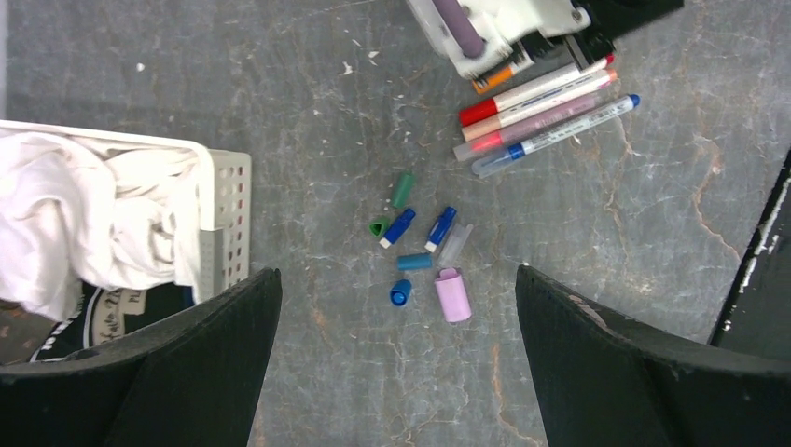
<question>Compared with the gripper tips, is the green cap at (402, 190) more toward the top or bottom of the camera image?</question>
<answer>The green cap at (402, 190) is nearer the top of the camera image than the gripper tips.</answer>
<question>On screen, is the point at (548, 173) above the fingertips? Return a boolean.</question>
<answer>True.</answer>
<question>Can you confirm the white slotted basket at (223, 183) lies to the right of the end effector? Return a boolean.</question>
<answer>False</answer>
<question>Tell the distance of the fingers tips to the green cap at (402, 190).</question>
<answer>Estimated at 20.1 cm.</answer>
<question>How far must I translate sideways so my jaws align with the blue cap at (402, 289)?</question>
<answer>Roughly 0.3 cm right for the blue cap at (402, 289).</answer>
